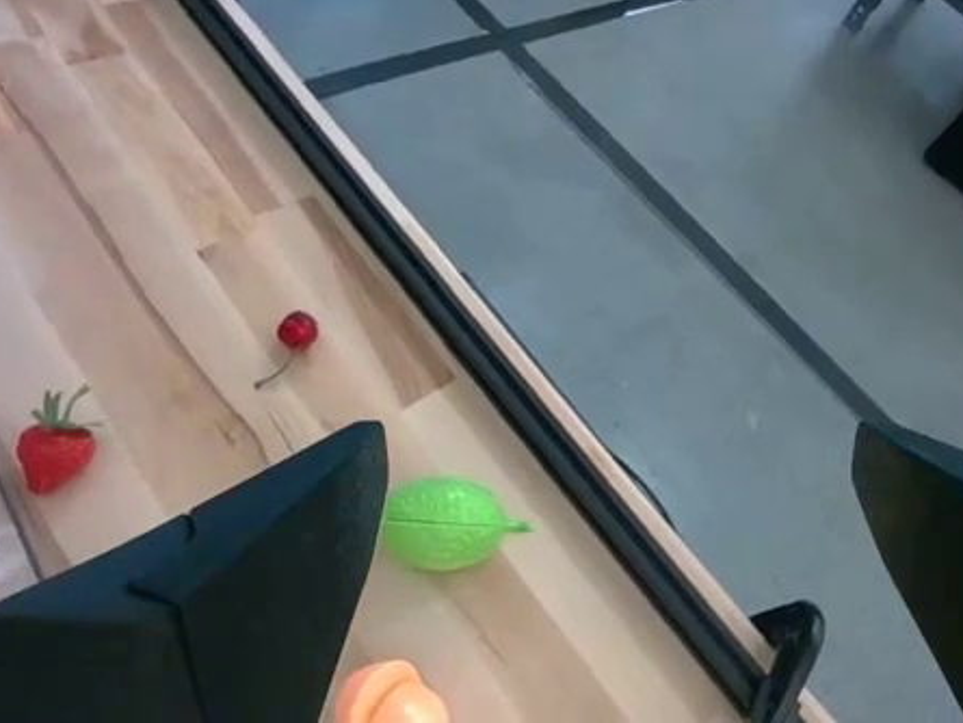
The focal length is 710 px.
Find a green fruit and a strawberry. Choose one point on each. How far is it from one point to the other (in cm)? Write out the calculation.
Green fruit: at (451, 524), depth ≈ 36.2 cm
Strawberry: at (55, 449), depth ≈ 34.0 cm
Difference across the image ≈ 19.4 cm
Depth difference = 36.2 - 34.0 = 2.2 cm
Straight-line distance = √(difference across the image² + depth difference²) = √(19.4² + 2.2²) = 19.5 cm
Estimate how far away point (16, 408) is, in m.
0.37
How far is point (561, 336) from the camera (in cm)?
155.6
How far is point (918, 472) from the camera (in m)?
0.09
